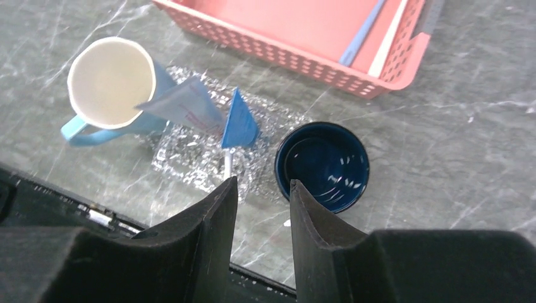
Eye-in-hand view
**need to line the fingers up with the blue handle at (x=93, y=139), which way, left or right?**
Confirmed: left.

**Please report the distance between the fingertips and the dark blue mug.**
The gap is 7.8 inches.

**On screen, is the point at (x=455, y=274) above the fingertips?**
No.

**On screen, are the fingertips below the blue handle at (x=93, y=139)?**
Yes.

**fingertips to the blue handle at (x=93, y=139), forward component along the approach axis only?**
4.2 inches ahead.

